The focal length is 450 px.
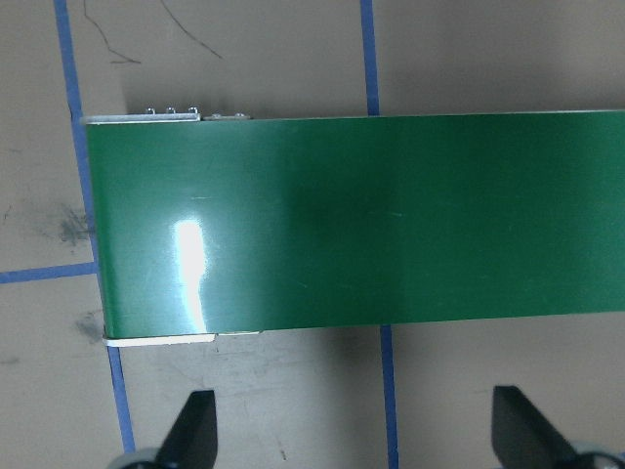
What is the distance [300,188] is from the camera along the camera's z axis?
12.69 inches

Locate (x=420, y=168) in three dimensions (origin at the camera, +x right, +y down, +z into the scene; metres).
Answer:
(0.075, -0.047, 0.326)

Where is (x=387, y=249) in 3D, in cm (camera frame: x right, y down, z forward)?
(5.2, 1.2, 33.3)

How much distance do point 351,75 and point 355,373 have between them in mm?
263

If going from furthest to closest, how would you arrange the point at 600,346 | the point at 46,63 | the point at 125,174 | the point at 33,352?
the point at 600,346
the point at 33,352
the point at 46,63
the point at 125,174

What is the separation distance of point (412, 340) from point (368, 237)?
0.444 ft

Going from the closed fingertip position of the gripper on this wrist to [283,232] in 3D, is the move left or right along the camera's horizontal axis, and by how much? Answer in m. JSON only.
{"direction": "left", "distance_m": 0.036}

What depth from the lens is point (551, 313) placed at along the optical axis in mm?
346

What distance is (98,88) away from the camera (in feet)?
1.203

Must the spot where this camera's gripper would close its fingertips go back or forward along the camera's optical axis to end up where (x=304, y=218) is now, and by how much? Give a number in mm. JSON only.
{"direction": "forward", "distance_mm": 165}

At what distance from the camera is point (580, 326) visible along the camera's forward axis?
422mm

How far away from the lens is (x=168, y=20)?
0.363 meters

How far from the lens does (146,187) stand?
1.032ft

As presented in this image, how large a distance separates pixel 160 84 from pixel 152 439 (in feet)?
1.027

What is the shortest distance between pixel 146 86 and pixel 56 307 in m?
0.204

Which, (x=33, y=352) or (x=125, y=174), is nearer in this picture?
(x=125, y=174)

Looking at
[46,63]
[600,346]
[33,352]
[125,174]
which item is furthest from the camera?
[600,346]

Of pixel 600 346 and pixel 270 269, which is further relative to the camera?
pixel 600 346

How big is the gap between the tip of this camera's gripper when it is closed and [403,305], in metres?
0.186

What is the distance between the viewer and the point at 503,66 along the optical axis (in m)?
0.385

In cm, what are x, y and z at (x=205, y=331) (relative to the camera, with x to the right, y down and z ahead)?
(-8.1, 7.2, 33.0)

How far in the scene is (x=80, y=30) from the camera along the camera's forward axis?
36.0cm

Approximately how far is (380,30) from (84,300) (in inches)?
13.38

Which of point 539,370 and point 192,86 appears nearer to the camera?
point 192,86

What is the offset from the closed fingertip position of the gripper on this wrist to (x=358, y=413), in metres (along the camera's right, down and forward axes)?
(0.027, 0.109, 0.259)

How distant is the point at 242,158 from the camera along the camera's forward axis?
31.6cm

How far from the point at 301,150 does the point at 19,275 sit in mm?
268
